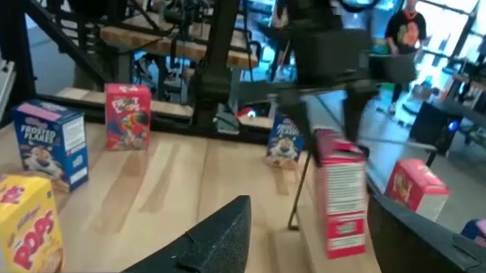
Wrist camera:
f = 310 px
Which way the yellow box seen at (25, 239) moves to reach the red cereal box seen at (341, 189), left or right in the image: right.
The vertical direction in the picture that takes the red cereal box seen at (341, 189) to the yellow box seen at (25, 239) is down.
